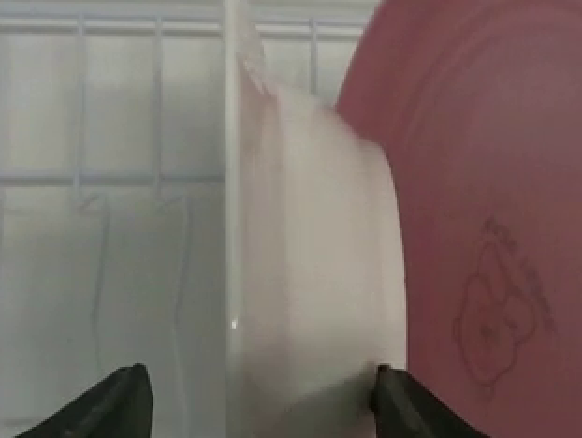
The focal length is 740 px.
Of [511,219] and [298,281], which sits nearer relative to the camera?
[298,281]

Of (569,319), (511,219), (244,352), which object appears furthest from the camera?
(511,219)

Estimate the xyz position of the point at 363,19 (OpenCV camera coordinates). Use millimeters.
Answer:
(30, -81, 310)

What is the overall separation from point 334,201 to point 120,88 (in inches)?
6.90

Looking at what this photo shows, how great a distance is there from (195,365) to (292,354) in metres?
0.17

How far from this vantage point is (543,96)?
0.554 ft

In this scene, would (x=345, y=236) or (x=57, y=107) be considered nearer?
(x=345, y=236)

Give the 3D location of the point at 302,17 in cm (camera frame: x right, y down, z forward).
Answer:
(0.5, -8.1, 30.8)

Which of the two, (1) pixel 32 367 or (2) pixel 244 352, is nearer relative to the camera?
(2) pixel 244 352

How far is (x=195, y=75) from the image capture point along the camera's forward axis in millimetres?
303

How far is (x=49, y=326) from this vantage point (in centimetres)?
28.8

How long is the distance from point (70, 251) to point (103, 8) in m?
0.10

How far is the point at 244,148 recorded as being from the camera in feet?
0.42

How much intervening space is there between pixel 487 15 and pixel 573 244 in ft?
0.21

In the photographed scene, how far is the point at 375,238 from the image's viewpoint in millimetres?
154

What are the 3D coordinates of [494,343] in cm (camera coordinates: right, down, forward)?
(5.6, 3.4, 19.8)

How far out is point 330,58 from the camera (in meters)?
0.31

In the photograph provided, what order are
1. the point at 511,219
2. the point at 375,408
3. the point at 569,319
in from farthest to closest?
the point at 511,219
the point at 569,319
the point at 375,408

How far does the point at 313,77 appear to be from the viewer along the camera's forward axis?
30.6 centimetres

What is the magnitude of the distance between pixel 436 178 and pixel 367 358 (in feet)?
0.31

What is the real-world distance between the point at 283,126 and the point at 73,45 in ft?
0.60

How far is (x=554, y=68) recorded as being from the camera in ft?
0.53

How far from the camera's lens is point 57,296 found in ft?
0.95
